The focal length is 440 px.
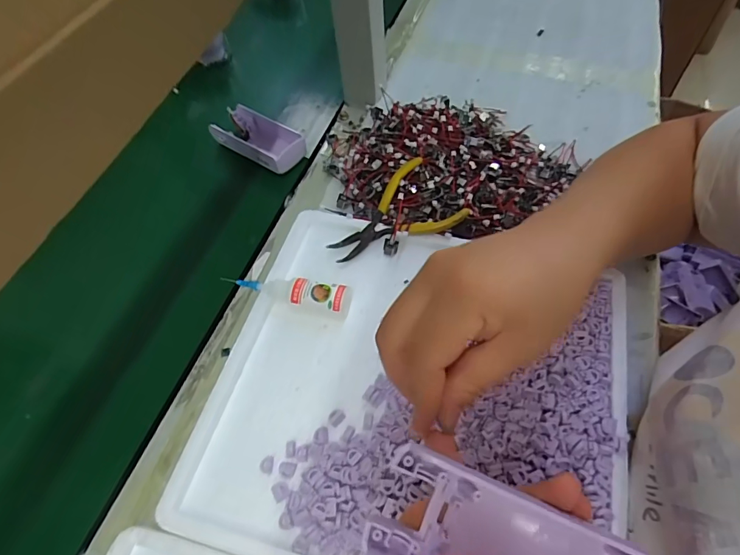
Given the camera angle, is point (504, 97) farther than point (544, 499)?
Yes

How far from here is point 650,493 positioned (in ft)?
0.81

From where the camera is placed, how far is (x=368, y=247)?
14.61 inches

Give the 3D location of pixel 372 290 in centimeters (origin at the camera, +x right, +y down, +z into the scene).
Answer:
(0.2, 1.0, 35.4)

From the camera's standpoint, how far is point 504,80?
1.660 ft

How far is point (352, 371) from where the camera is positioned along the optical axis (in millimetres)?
322

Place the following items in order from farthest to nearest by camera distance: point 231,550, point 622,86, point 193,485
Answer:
point 622,86, point 193,485, point 231,550

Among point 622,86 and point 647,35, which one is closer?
point 622,86

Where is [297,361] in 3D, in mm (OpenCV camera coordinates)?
(-52, 61, 325)

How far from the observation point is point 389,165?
0.41 meters

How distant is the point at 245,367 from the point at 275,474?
0.257ft

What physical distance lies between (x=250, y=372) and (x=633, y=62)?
3.843ft

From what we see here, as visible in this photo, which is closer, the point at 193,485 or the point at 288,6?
the point at 193,485

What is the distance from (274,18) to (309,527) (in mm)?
704

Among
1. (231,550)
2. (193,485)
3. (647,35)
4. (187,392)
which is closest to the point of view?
(231,550)

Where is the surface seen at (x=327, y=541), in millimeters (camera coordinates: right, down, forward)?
(-25, 156, 264)

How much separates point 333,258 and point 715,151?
0.918 ft

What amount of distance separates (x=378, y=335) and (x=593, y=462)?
0.533ft

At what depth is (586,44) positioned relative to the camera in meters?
0.98

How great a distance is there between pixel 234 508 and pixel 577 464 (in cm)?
21.5

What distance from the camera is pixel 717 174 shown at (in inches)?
10.75

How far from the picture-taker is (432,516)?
0.18 meters

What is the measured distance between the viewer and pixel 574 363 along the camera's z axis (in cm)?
30.4
